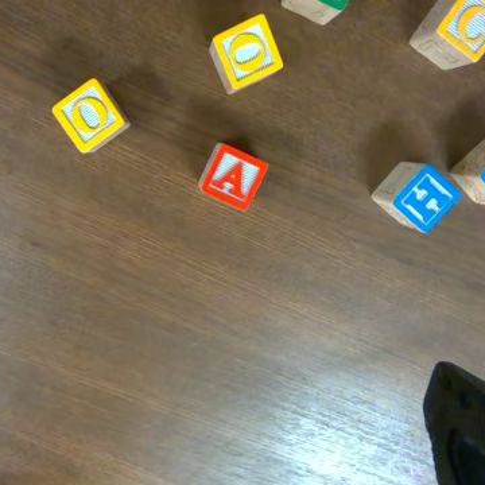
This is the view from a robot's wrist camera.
From the camera's view, which side of the block near (x=244, y=51) should I push, left or right, to slide it away from the cube near (x=460, y=28)?
Answer:
right
If the gripper needs to retreat from the cube near (x=460, y=28), does it go left or right from the camera's viewpoint?
Answer:
left
